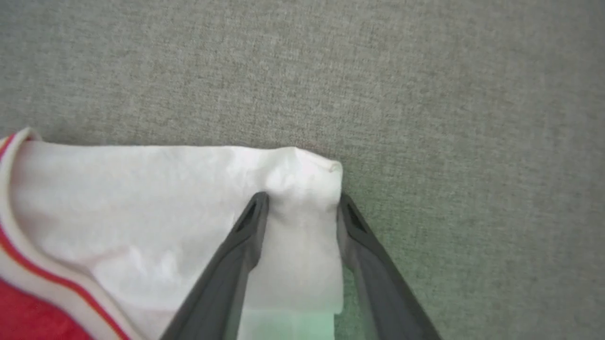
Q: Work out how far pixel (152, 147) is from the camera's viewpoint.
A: 103 millimetres
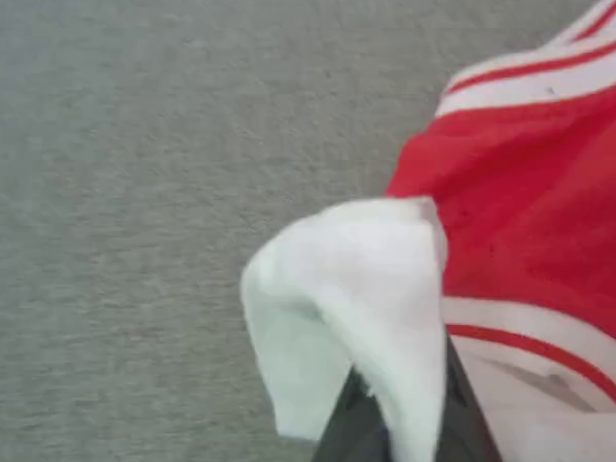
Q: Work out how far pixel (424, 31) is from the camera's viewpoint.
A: 191 millimetres
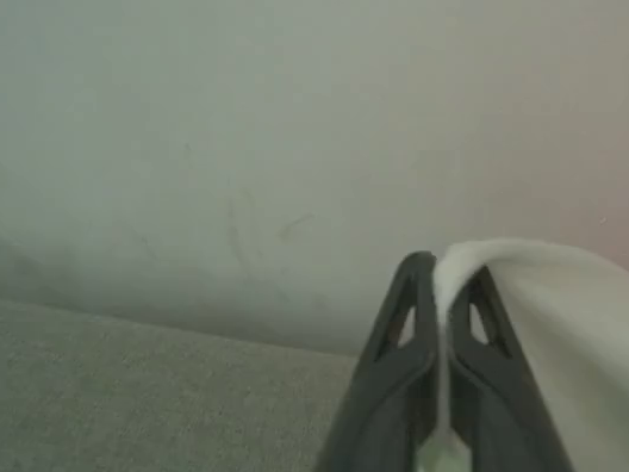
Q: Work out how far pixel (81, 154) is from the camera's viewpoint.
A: 368 millimetres
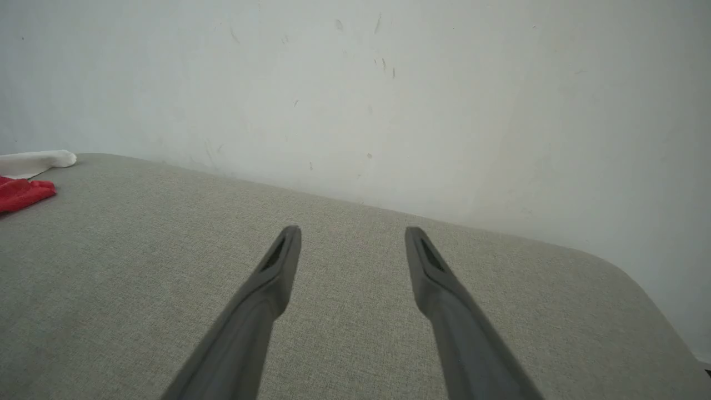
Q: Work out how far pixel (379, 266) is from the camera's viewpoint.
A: 321 millimetres
